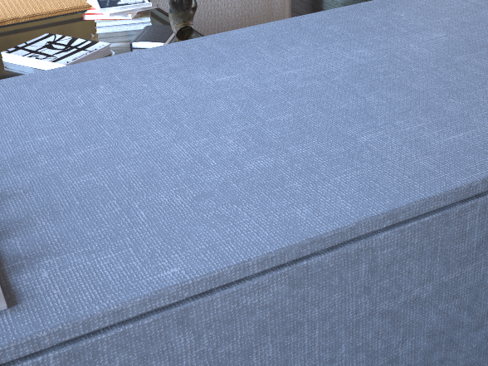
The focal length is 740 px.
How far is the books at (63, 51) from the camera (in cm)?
251.9
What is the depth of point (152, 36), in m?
2.606
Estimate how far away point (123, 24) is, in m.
2.847
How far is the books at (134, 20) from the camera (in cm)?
285.1
